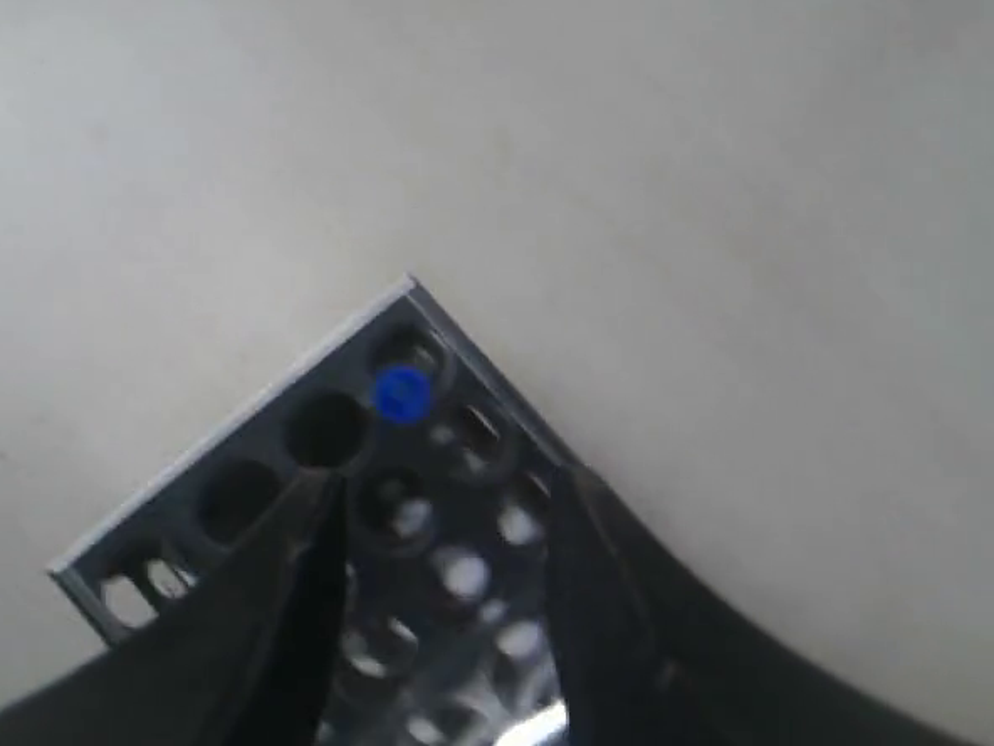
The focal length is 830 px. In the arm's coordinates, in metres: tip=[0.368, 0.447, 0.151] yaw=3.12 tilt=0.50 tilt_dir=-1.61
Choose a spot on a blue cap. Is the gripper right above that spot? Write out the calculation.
Blue cap: pixel (402, 390)
Where the gripper would land: (441, 488)
Gap right in the picture ≈ -0.009 m
Gap up in the picture ≈ 0.022 m
Picture right, in the arm's axes = (cos(yaw), sin(yaw)) = (cos(3.12), sin(3.12)) = (-1.000, 0.022)
Picture up, in the arm's axes = (-sin(yaw), cos(yaw)) = (-0.022, -1.000)
Move = gap right * picture right + gap up * picture up = -0.009 * (-1.000, 0.022) + 0.022 * (-0.022, -1.000) = (0.009, -0.022) m
New position = tip + move = (0.368, 0.447) + (0.009, -0.022) = (0.377, 0.425) m
Length of the move = sqrt(0.009^2 + (-0.022)^2) = 0.024 m
Lined up (within 0.02 m)? 0.024 >= 0.02, so no
